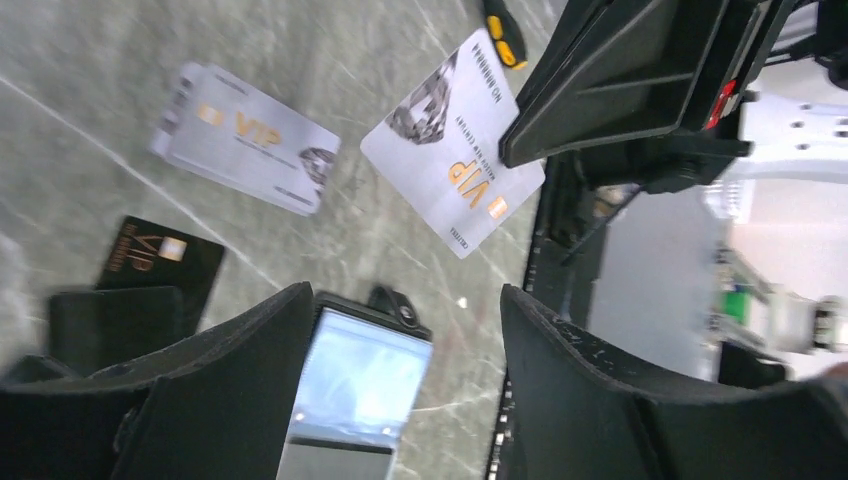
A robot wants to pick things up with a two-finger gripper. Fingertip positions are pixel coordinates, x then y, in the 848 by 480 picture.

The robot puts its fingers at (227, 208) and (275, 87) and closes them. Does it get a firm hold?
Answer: Yes

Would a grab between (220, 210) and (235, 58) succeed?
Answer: Yes

